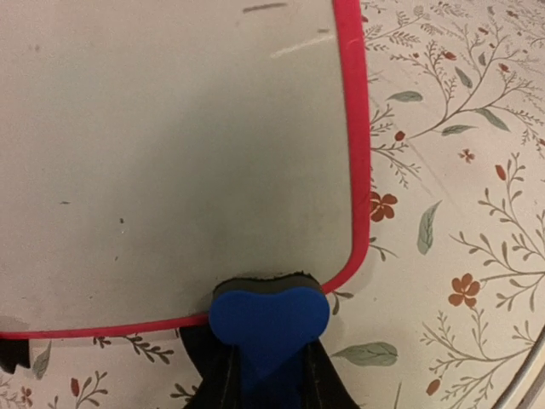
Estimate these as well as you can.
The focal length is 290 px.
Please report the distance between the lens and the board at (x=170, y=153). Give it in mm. 66mm
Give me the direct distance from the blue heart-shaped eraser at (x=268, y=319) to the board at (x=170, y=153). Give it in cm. 6cm
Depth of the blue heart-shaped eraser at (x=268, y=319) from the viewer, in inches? 3in
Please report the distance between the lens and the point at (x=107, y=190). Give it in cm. 7cm
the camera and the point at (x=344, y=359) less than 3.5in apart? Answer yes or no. No
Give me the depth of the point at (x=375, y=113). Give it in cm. 17cm
